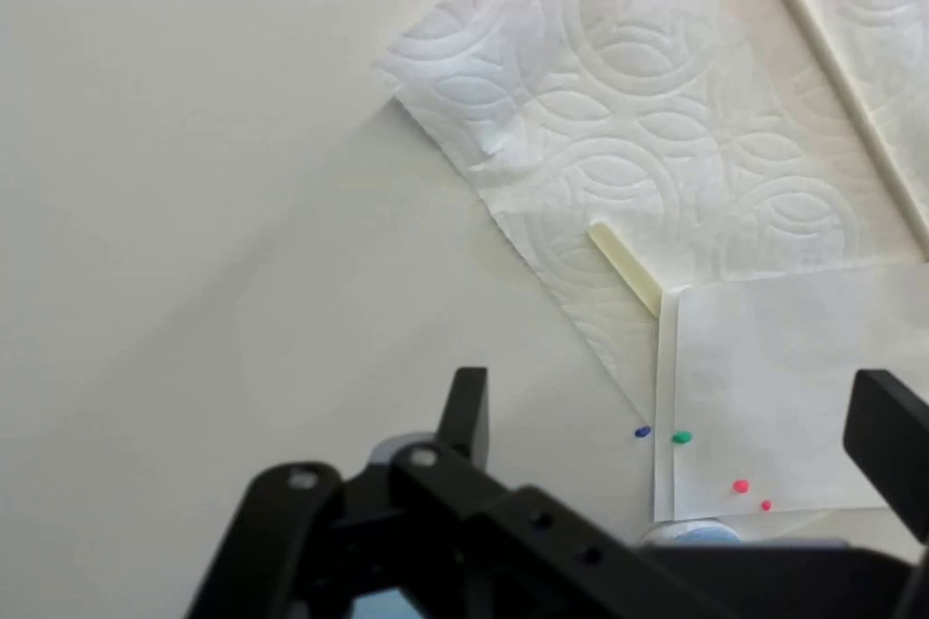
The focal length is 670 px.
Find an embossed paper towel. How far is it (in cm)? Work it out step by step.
Pixel: (643, 115)
Edge pixels: (506, 234), (811, 54)
Apparent span = sqrt((811 - 506)^2 + (234 - 54)^2) = 354 px
Actual span ≈ 12.5 cm
Depth = focal length * actual span / apparent span = 670 * 12.5 / 354 = 23.7 cm
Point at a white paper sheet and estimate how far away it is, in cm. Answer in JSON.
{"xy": [780, 335], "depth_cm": 27.9}
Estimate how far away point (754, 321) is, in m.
0.276
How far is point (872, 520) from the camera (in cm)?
32.6
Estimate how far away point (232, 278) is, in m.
0.259
